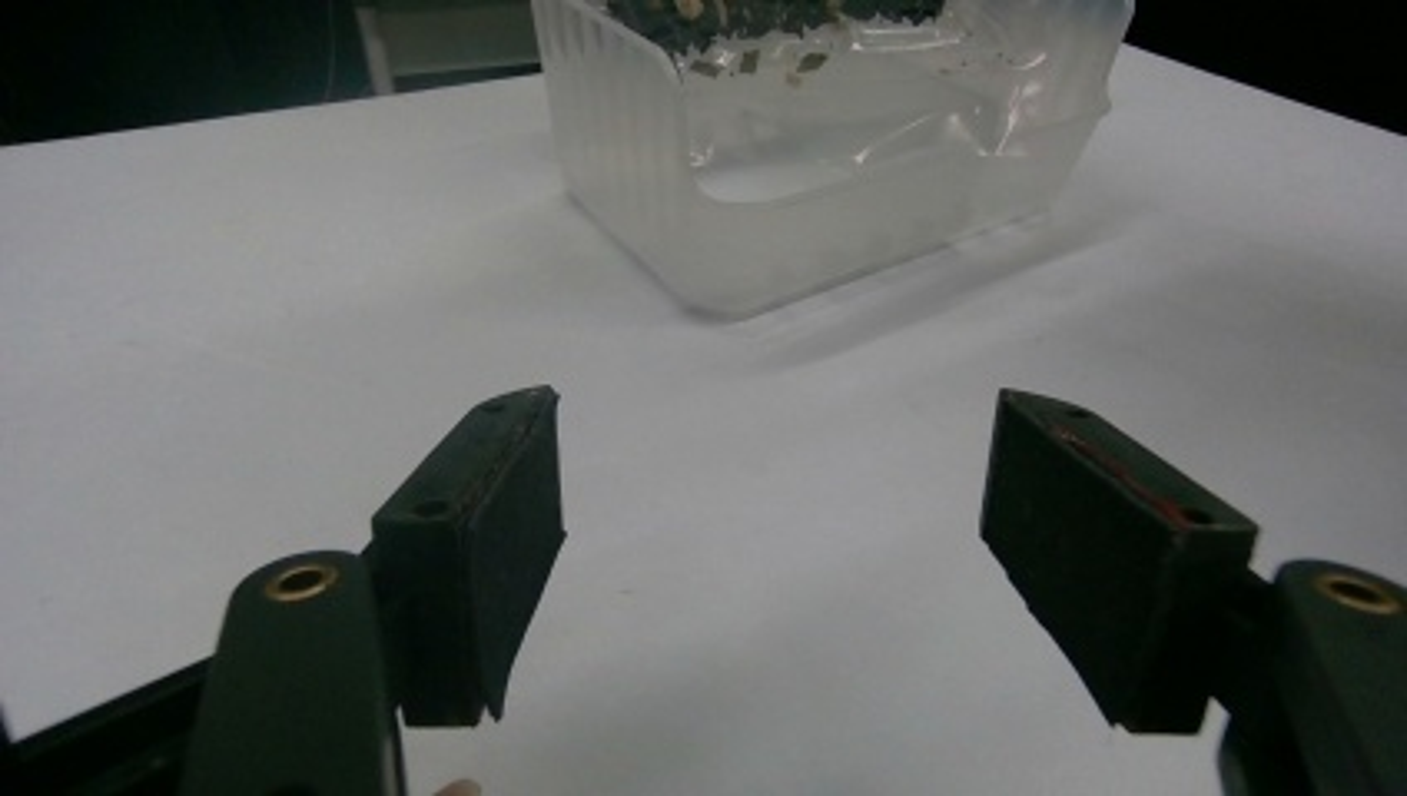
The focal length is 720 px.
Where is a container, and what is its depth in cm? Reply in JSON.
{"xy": [784, 157], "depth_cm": 36.9}
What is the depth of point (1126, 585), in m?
0.074
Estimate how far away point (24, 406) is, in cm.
22.3
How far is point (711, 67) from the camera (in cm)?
34.5
